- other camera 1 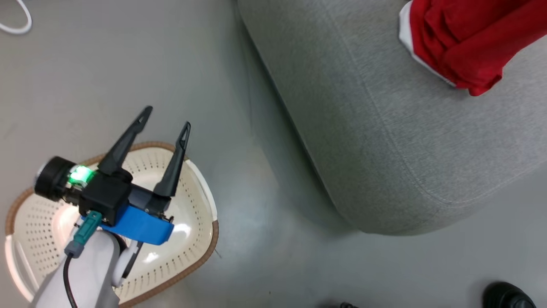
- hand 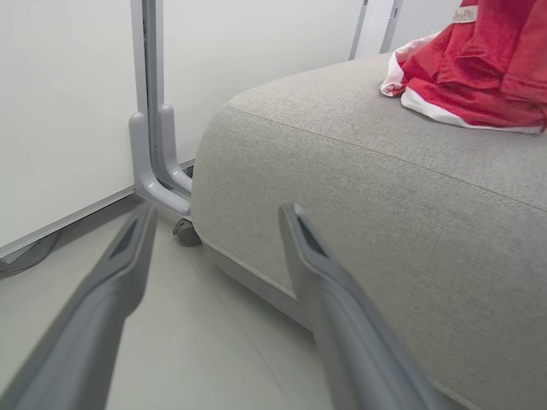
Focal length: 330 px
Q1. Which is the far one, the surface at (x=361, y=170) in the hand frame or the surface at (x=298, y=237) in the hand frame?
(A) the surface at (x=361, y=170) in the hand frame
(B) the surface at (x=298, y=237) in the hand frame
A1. A

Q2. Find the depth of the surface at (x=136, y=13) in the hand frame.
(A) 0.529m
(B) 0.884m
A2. A

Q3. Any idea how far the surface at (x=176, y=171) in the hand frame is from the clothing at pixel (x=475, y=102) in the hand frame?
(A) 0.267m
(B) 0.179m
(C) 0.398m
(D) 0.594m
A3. D

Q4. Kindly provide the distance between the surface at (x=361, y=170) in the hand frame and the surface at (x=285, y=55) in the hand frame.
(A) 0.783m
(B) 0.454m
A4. A

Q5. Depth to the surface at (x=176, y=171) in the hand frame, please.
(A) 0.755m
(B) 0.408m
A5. A

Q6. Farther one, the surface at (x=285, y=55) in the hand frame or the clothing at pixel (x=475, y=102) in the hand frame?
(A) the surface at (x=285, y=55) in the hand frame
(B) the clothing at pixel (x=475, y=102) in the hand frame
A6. A

